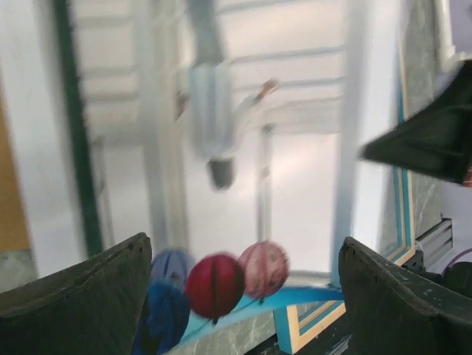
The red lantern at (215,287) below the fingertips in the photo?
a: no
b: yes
b
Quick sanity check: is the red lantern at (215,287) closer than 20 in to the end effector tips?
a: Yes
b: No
a
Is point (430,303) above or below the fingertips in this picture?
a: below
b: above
a
